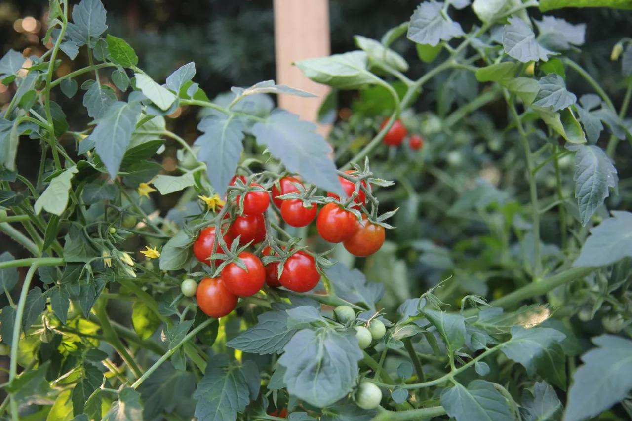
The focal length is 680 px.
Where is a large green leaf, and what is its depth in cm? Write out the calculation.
Position in the image: (299, 148)
Endpoints: (267, 119), (342, 192)
Span in the image = sqrt((342 - 267)^2 + (192 - 119)^2) = 105 px
Real span ≈ 5.5 cm
Depth = focal length * real span / span in the image = 680 * 5.5 / 105 = 35.6 cm
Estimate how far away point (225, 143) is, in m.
0.364
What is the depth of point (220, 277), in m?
0.417
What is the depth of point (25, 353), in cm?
48.9
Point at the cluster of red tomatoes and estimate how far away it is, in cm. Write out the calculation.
Position in the image: (298, 260)
Endpoints: (182, 290), (365, 204)
Span in the image = sqrt((365 - 182)^2 + (290 - 204)^2) = 202 px
Real span ≈ 12.3 cm
Depth = focal length * real span / span in the image = 680 * 12.3 / 202 = 41.4 cm
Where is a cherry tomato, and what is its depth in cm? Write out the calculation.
Position in the image: (243, 277)
Endpoints: (228, 290), (260, 261)
Span in the image = sqrt((260 - 228)^2 + (290 - 261)^2) = 43 px
Real span ≈ 2.5 cm
Depth = focal length * real span / span in the image = 680 * 2.5 / 43 = 39.5 cm
